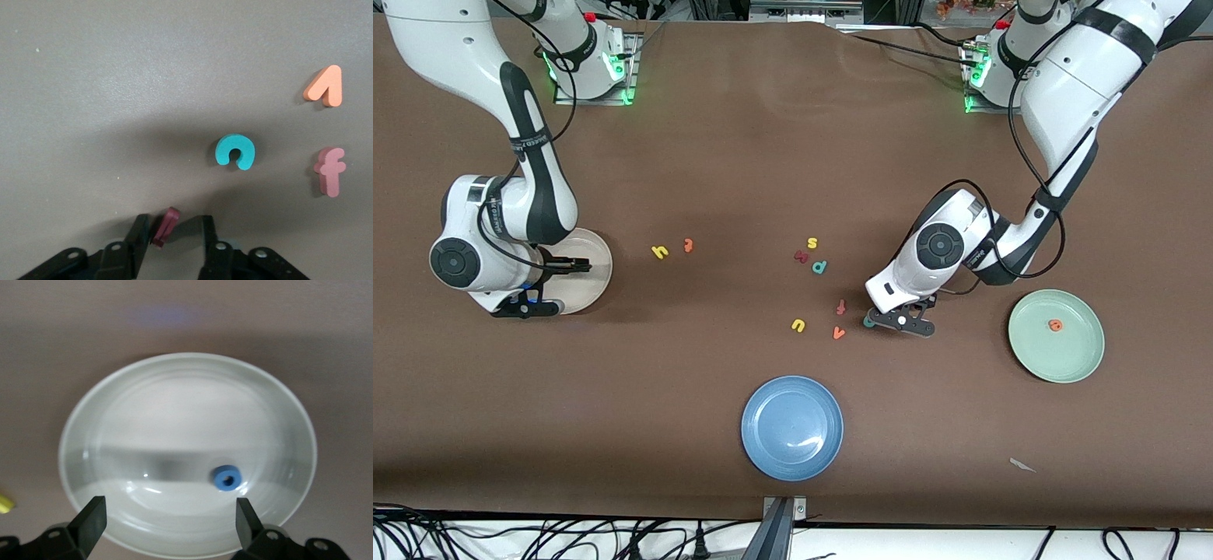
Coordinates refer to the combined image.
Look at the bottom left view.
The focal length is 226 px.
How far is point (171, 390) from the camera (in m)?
0.165
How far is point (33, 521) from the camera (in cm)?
23.3
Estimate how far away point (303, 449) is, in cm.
17.4
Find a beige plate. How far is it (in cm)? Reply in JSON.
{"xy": [175, 391], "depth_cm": 16.6}
